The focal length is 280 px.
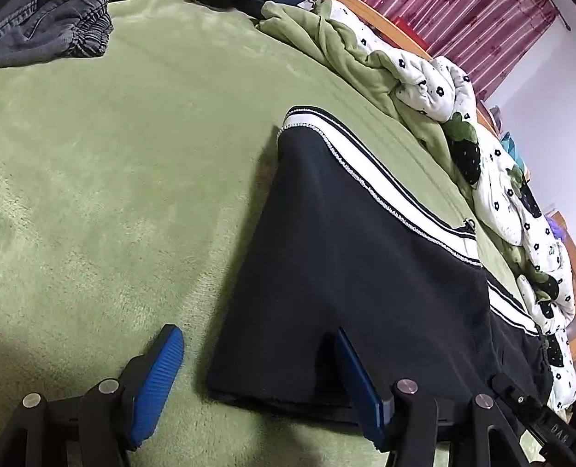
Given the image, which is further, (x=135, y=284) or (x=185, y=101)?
(x=185, y=101)

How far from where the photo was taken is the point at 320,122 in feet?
0.752

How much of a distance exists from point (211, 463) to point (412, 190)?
16.58 inches

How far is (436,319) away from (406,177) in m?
0.289

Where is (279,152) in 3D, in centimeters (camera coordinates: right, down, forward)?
(-0.5, -5.6, 18.9)

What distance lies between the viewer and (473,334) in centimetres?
22.1

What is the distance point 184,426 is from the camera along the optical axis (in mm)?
81

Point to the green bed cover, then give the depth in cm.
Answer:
(79, 169), 11.7 cm

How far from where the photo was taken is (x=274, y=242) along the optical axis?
13.6 cm

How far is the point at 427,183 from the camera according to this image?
1.637 ft

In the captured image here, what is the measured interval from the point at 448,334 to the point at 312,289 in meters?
0.145

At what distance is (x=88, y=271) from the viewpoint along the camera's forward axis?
9.3 centimetres

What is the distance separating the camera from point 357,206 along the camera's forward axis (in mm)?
203

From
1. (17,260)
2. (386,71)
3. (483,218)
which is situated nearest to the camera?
(17,260)

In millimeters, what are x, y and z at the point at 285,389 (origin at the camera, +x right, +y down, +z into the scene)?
(0, 61, 99)

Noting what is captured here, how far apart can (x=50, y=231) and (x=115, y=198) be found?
1.50 inches

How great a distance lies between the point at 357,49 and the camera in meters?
0.614

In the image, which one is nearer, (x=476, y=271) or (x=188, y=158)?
(x=188, y=158)
